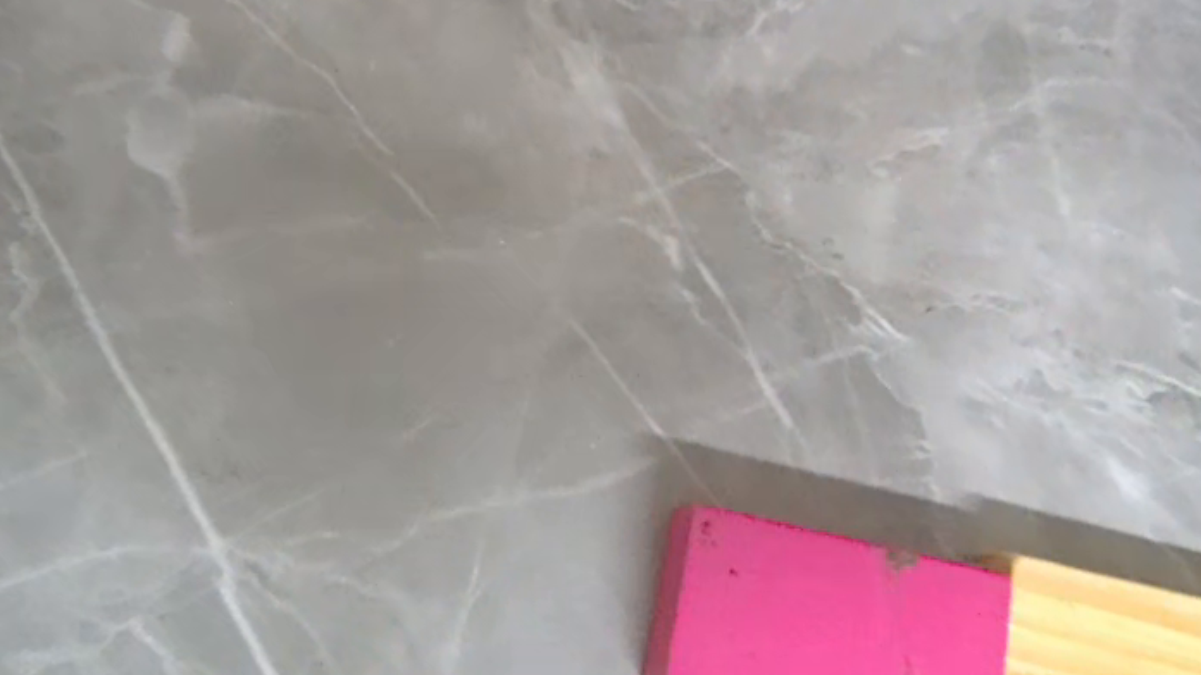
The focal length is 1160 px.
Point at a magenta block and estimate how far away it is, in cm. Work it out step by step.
Location: (808, 624)
Opposite edges: (660, 594), (1006, 659)
Apparent size = sqrt((1006 - 660)^2 + (659 - 594)^2) = 352 px
True size: about 6.2 cm
Depth = focal length * true size / apparent size = 1160 * 6.2 / 352 = 20.4 cm
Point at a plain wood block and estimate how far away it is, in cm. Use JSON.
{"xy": [1141, 674], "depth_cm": 20.9}
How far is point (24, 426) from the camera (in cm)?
17.6
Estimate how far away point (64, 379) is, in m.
0.179
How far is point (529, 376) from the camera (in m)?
0.201
